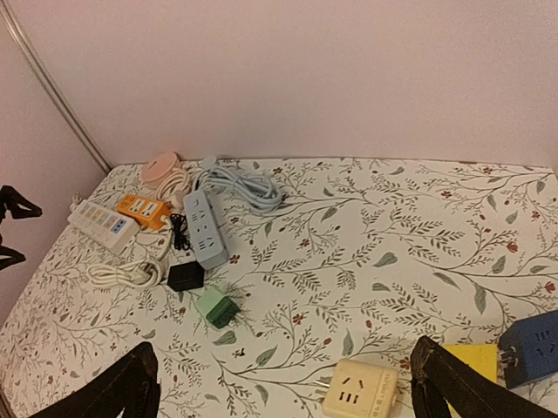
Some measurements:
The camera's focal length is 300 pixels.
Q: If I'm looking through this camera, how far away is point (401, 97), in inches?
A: 15.4 in
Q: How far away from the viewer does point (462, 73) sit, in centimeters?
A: 32.3 cm
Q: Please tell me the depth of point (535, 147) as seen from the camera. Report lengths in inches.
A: 13.4 in
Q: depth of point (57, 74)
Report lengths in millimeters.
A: 613 mm
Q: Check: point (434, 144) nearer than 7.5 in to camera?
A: no
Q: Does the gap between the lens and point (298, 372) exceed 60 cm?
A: no
